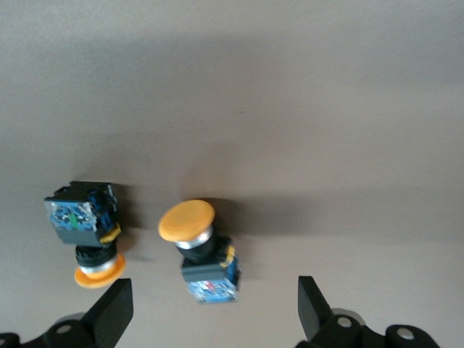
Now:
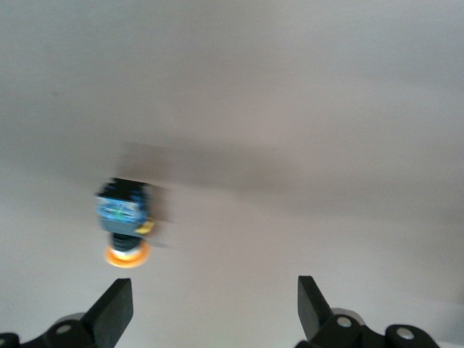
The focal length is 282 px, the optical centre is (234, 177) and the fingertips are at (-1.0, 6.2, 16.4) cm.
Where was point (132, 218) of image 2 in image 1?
[89, 223]
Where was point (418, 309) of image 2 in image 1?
out of view
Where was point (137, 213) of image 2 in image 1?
[94, 216]
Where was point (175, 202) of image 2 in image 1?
[144, 202]
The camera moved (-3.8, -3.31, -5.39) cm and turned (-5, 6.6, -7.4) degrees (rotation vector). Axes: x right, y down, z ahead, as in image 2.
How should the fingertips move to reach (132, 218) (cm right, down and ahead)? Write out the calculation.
Match in image 1: (89, 223)
Lens distortion: small
Without the rotation = (89, 223) rotated by (5, -6.6, 7.4) degrees = (43, 178)
Shift in x = 43 - 132 = -89 px
Pixels from centre = 43 - 234 = -191 px
Depth = (focal length * move right - pixels from centre * move ahead) / shift = (282 * (-3.8) - (-191) * (-5.39)) / (-89) = (-1071.6 - 1029.49) / (-89) = -2101.09 / (-89) = 23.6 cm
Right of the camera = (x - centre x) * depth / focal length = (132 - 234) * 23.6 / 282 = -8.5 cm
Down from the camera = (y - centre y) * depth / focal length = (218 - 177) * 23.6 / 282 = 3.4 cm
Offset = (right, down, depth) - fingertips = (-8.5, 3.4, 23.6) - (-1.0, 6.2, 16.4) = (-7.5, -2.8, 7.2) cm
Between the fingers? no
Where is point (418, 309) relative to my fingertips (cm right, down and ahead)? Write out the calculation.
Match in image 1: out of view, so can't triangulate
Estimated depth: about 29.5 cm
Right of the camera: about 19.5 cm
Down from the camera: about 14.0 cm
Offset = (right, down, depth) - fingertips = (19.5, 14.0, 29.5) - (-1.0, 6.2, 16.4) = (20.5, 7.8, 13.1) cm
Between the fingers? no
